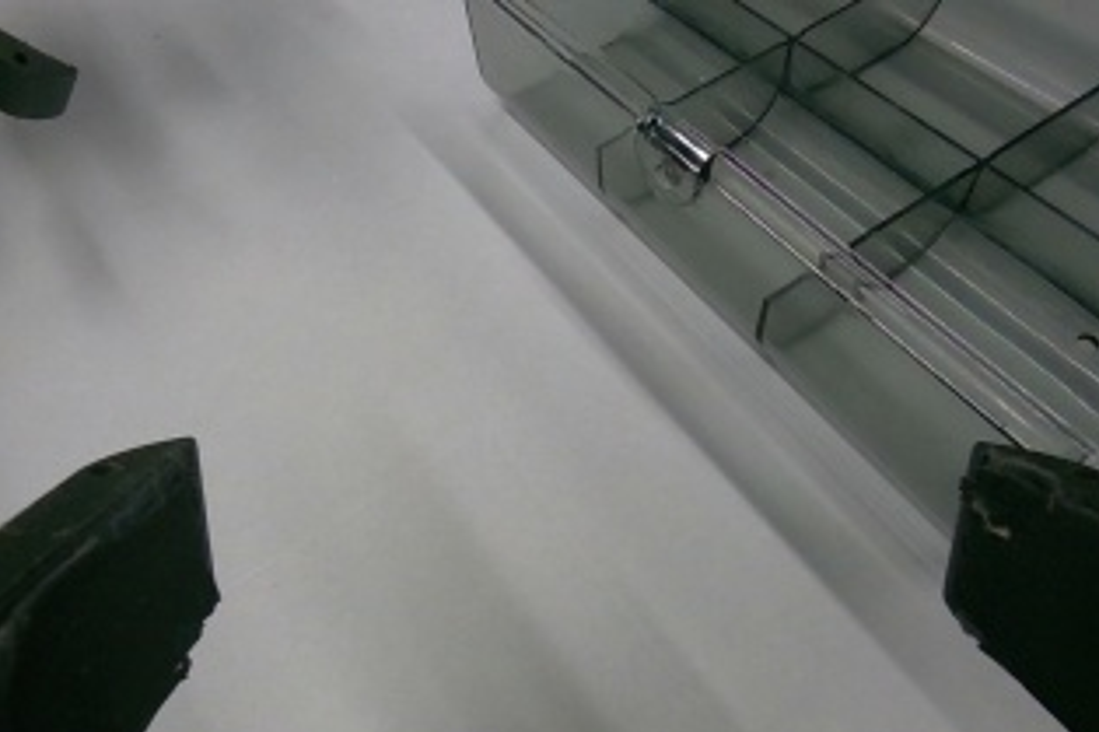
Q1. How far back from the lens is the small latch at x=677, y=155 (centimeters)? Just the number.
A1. 15

